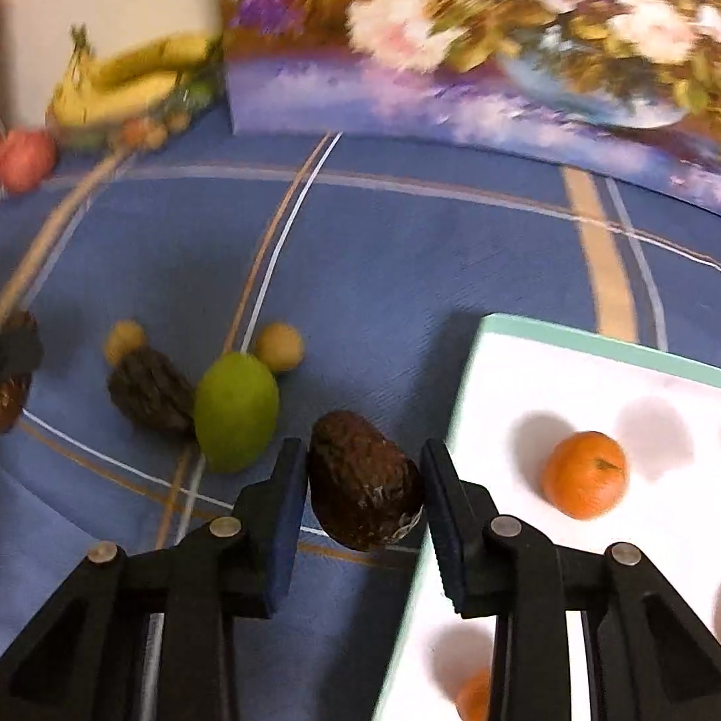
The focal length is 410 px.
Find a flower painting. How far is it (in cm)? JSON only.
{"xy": [530, 13], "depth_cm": 20.4}
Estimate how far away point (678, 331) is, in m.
0.196
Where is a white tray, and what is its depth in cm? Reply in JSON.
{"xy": [697, 429], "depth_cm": 16.8}
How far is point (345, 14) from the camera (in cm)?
23.5
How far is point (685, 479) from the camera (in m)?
0.156
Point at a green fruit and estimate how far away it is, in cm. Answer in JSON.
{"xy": [236, 397], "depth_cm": 16.2}
